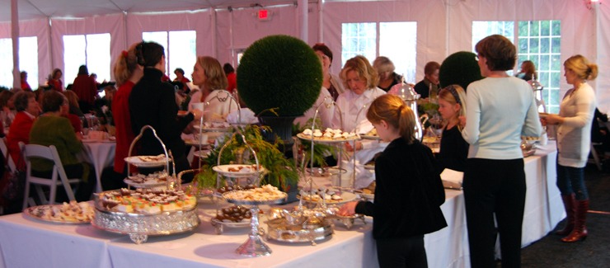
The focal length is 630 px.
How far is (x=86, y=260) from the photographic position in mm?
2176

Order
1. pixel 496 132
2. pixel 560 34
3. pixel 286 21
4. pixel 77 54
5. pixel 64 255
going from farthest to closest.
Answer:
pixel 77 54
pixel 286 21
pixel 560 34
pixel 496 132
pixel 64 255

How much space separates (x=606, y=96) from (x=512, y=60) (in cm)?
746

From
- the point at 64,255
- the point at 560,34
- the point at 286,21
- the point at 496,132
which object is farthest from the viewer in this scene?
the point at 286,21

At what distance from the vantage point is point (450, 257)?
3.09m

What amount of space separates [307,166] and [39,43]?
1340cm

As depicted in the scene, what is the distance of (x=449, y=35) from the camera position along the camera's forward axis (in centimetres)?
1043

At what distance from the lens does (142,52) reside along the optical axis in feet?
10.5

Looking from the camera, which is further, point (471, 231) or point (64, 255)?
point (471, 231)

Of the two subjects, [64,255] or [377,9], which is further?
[377,9]

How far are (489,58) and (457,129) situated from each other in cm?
45

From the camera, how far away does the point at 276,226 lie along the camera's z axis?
2.19 metres

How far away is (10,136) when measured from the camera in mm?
4984

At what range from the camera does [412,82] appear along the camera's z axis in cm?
1085

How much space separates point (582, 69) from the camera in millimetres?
4215

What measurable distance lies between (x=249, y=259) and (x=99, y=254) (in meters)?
0.57

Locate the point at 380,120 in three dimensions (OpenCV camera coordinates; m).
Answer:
(0.28, -0.05, 2.32)

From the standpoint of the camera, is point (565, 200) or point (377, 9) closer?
point (565, 200)

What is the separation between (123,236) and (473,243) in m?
1.65

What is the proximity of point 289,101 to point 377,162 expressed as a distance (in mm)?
597

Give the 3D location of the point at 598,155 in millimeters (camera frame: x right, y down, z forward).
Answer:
(3739, 273, 8070)

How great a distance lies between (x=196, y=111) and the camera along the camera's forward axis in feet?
10.1

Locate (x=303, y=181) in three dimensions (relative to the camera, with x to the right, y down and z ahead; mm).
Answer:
(-6, 230, 3053)
